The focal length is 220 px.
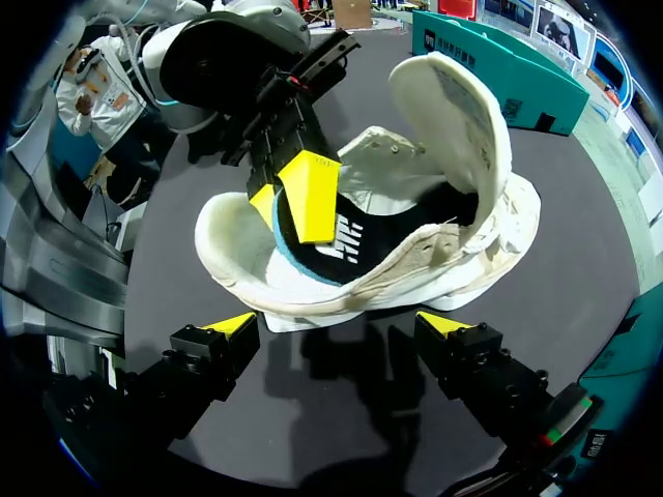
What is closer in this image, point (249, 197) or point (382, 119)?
point (249, 197)

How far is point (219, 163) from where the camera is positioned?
29.4cm

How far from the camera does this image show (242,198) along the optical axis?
12.3cm

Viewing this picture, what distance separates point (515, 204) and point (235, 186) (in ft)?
1.007

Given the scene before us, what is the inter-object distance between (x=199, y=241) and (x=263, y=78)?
10.3 centimetres

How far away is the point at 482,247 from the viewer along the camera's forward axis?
0.316 feet

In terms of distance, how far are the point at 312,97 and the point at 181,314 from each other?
0.254 metres

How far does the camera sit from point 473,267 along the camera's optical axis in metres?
0.128

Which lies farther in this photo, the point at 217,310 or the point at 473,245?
the point at 217,310

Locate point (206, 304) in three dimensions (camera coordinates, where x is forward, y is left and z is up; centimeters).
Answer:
(20.0, 14.0, -7.2)

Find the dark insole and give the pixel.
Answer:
[328,250]

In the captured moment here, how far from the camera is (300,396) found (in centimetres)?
15.3

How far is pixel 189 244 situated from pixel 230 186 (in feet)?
0.312

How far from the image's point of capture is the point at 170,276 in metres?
0.221

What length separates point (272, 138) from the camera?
4.30 inches

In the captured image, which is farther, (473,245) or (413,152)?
(413,152)

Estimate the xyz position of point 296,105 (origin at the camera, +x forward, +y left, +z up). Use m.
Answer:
(0.099, 0.021, 0.070)

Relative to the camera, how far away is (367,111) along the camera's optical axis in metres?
0.296
